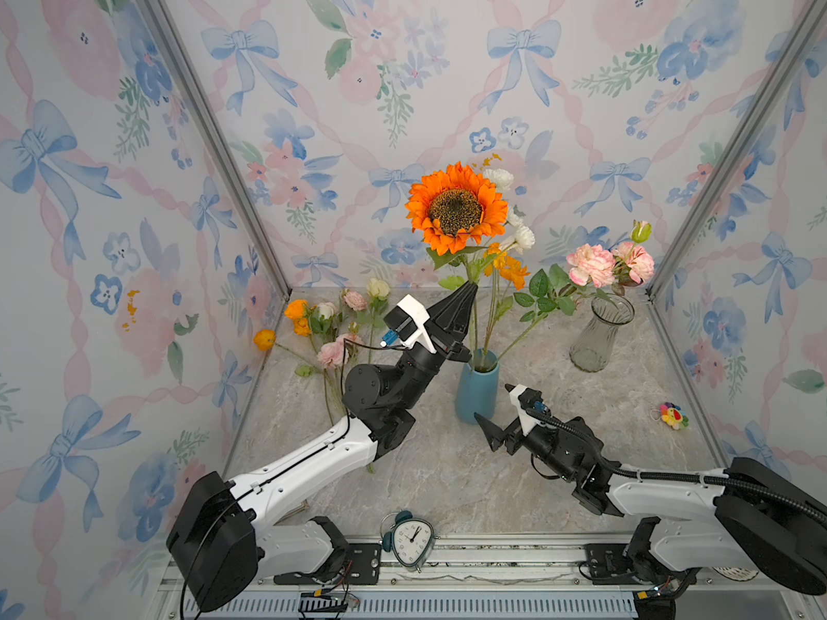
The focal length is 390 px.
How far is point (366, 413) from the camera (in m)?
0.48
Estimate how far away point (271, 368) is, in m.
1.05
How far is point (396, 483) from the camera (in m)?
0.86
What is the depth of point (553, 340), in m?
1.12
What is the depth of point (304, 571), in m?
0.61
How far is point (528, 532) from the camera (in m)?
0.80
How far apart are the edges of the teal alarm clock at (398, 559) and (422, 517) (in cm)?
8.5
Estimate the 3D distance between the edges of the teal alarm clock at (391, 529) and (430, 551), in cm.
8.6
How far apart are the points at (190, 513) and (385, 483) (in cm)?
47.5
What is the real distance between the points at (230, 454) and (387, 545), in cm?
48.0
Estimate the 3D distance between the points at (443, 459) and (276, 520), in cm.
49.2
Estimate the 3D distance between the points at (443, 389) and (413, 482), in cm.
24.8
